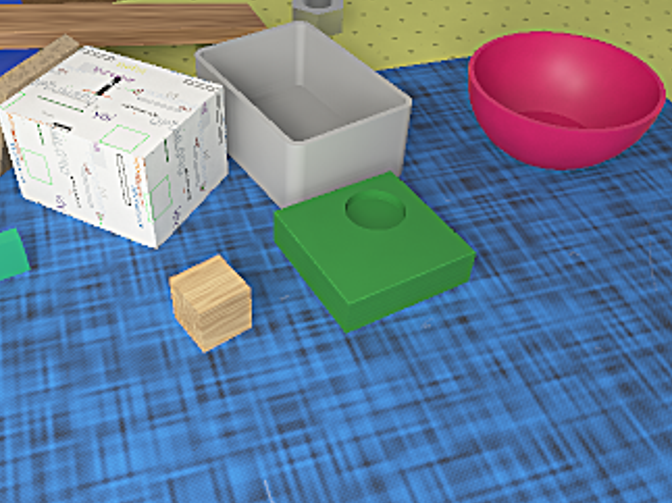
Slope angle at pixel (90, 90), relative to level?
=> About 0 deg.
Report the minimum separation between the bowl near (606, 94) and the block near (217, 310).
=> About 7.2 inches.
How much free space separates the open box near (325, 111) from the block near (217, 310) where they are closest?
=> About 2.8 inches.
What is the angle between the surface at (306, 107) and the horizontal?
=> About 1 deg.
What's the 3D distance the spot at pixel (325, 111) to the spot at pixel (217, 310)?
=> About 8.1 inches.
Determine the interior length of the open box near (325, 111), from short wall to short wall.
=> About 4.4 inches.
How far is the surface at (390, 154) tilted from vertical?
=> About 0 deg.
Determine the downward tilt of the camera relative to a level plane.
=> About 44 deg.
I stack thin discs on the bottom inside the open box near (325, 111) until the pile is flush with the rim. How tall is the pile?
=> About 1.8 inches.
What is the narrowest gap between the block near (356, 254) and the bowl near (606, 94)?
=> About 2.6 inches.
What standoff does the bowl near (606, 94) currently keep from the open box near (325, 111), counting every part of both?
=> About 1.6 inches.
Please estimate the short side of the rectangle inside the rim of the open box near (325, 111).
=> About 3.0 inches.
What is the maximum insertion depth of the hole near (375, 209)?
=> About 0.2 inches.
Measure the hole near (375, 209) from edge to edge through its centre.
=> About 1.3 inches.
